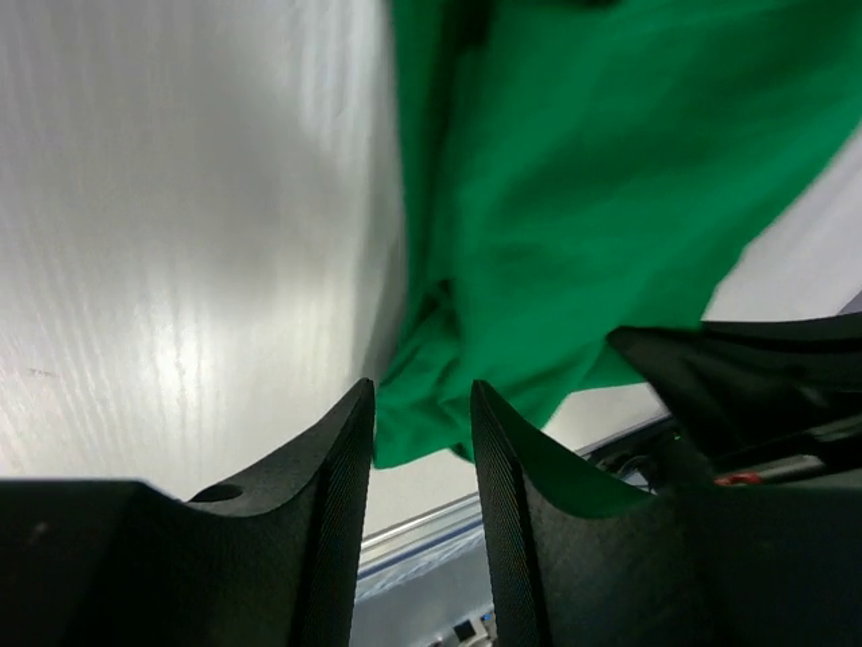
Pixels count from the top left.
Give me the range from the camera to the green cloth located at (579, 202). (Unit: inches) Return JSON.
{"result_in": 5.9}
Figure out whether the green cloth located at (579, 202) lies left or right of the hand. Return JSON.
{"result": "right"}
